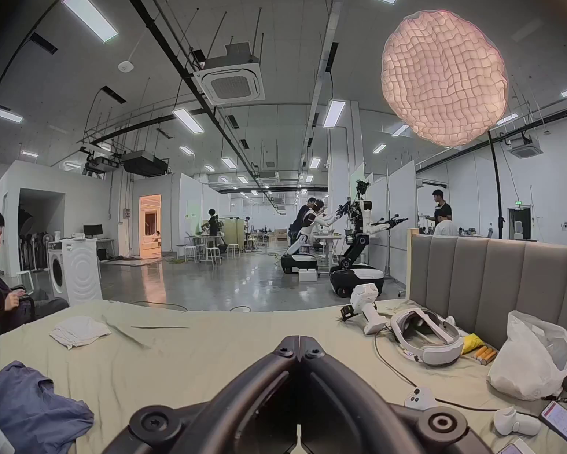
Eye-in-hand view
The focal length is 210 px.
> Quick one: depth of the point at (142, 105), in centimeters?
409.5 centimeters.
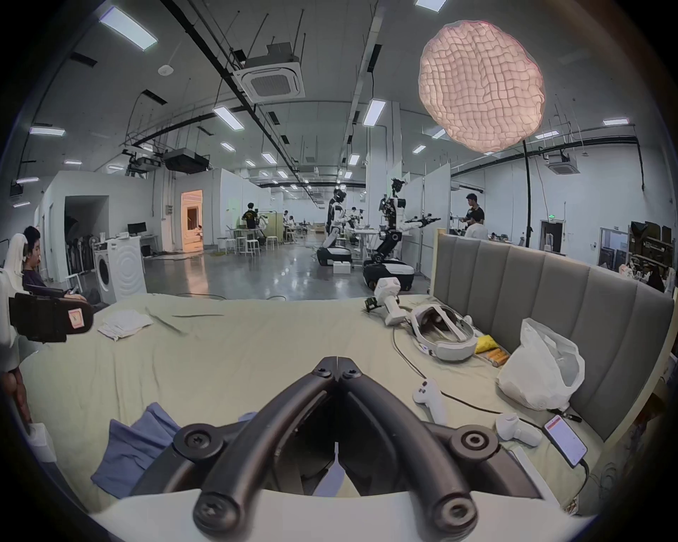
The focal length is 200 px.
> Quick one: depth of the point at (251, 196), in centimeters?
665.3 centimeters.
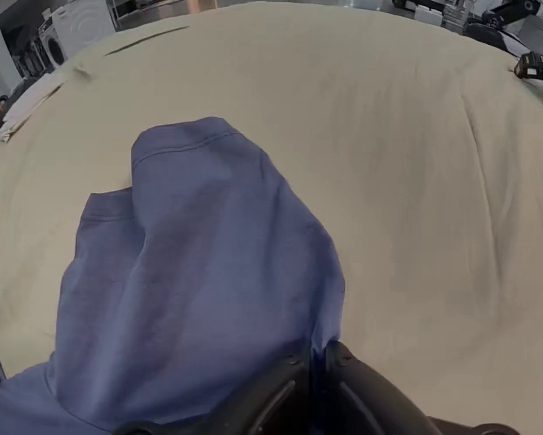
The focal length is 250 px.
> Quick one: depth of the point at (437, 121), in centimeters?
17.5 centimeters.
